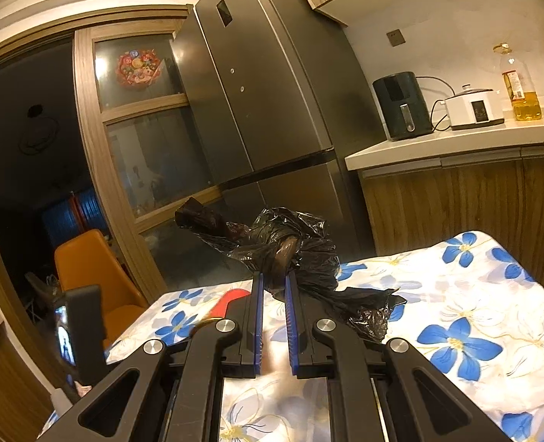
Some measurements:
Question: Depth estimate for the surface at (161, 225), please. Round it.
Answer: Around 111 cm

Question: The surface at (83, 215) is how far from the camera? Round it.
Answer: Around 419 cm

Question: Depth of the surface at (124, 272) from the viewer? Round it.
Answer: Around 104 cm

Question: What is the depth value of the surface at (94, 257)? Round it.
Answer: Around 101 cm

